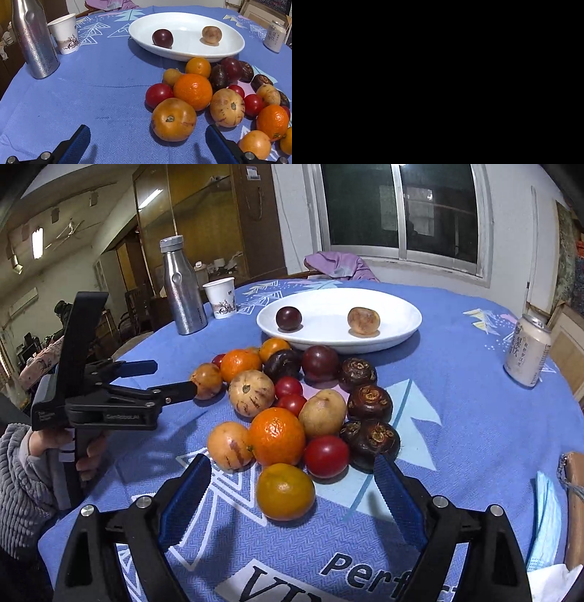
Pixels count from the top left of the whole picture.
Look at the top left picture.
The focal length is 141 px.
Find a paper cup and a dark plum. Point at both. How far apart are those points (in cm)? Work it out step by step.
Paper cup: pixel (65, 34), depth ~ 25.4 cm
Dark plum: pixel (162, 38), depth ~ 23.4 cm
Offset in the image plane ~ 20.8 cm
Depth offset = 25.4 - 23.4 = 2.0 cm
Straight-line distance = sqrt(offset in the image plane**2 + depth offset**2) = sqrt(20.8**2 + 2.0**2) = 20.9 cm
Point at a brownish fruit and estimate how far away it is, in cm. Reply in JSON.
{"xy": [211, 34], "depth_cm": 24.3}
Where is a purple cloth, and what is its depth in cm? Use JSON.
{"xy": [110, 0], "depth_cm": 91.2}
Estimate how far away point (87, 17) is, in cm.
48.8
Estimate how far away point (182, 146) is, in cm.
13.5
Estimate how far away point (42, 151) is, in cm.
12.3
